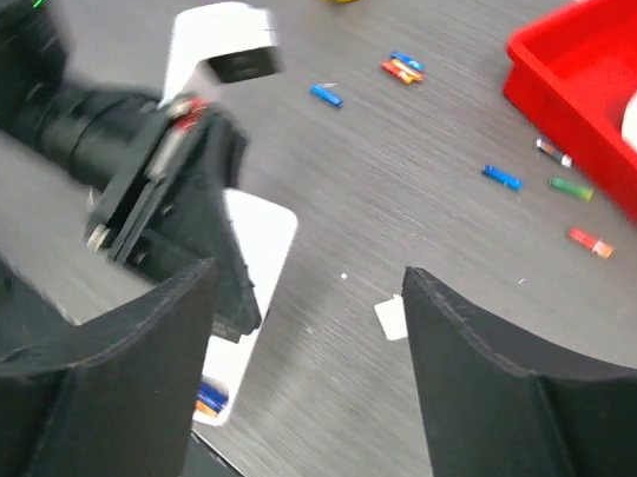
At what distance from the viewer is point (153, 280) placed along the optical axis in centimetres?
24.8

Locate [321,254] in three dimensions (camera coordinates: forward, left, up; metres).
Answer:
(0.459, -0.003, -0.016)

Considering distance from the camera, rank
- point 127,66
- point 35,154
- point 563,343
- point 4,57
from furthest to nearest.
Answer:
point 127,66 > point 563,343 > point 35,154 > point 4,57

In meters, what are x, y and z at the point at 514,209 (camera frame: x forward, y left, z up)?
(0.481, -0.205, 0.031)

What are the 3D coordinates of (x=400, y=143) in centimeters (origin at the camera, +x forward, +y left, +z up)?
(51.3, -9.1, 10.7)

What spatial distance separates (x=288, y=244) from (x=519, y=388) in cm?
20.0

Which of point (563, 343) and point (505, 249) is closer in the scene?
point (563, 343)

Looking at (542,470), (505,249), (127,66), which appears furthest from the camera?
(127,66)

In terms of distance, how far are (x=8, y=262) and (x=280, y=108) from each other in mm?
324

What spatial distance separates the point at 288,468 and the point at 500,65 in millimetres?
505

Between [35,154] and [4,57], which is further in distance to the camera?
[35,154]

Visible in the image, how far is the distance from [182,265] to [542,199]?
39.3 centimetres

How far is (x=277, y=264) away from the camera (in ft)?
0.856

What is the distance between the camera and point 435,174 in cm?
49.6

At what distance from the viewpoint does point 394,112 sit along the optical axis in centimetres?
52.9

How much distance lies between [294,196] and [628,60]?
45.4 centimetres

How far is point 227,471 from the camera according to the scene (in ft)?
1.254

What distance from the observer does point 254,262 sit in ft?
0.854

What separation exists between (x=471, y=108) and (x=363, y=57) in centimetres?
14.6

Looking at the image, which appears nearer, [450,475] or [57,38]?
[450,475]

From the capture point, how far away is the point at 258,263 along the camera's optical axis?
260mm

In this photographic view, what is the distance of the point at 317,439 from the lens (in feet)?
1.289

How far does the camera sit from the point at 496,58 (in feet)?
1.856
